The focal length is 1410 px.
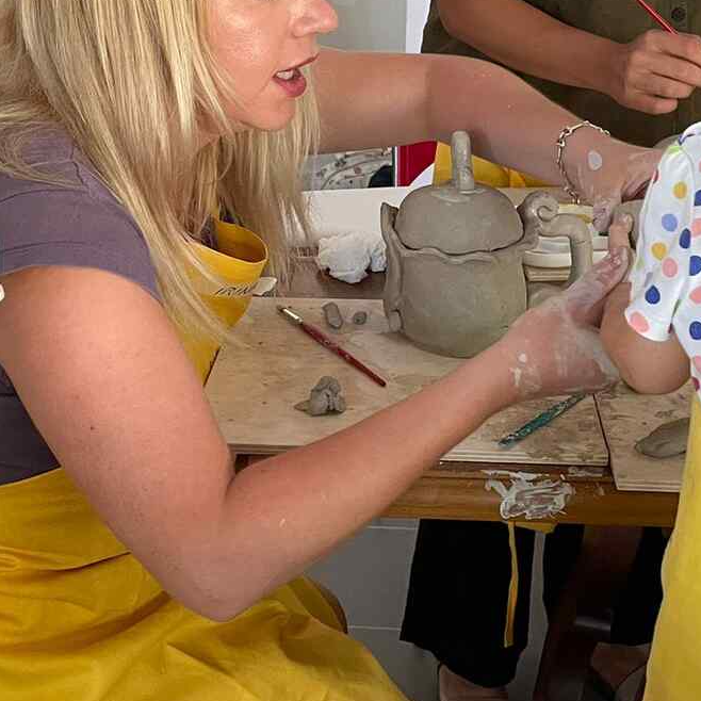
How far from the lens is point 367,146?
2.13 meters

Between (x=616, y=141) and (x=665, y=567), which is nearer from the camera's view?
(x=665, y=567)

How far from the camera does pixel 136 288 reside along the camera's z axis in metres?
1.27

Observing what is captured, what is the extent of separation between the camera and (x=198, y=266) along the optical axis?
4.78 feet

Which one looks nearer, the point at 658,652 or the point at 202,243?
the point at 658,652

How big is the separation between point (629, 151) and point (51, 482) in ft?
2.83

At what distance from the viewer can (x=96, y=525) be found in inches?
58.3

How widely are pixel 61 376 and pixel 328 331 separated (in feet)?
1.80

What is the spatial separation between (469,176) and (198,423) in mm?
560

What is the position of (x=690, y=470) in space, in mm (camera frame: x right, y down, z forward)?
(289, 101, 1218)

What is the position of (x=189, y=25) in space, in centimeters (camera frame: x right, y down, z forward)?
(-16, -32, 136)

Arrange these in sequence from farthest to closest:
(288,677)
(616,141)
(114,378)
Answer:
1. (616,141)
2. (288,677)
3. (114,378)

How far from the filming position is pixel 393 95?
2.05 meters

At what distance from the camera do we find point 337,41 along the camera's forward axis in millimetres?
5233

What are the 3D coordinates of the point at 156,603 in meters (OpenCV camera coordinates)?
(-0.21, 0.27, 1.53)

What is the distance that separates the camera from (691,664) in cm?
122

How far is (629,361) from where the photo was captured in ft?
4.16

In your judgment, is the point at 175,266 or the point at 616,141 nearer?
the point at 175,266

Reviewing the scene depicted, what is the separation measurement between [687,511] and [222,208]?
2.47 ft

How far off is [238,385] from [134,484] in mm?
349

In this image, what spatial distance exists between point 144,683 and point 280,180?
644 millimetres

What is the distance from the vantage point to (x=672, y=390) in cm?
149

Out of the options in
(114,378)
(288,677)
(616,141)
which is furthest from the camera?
(616,141)
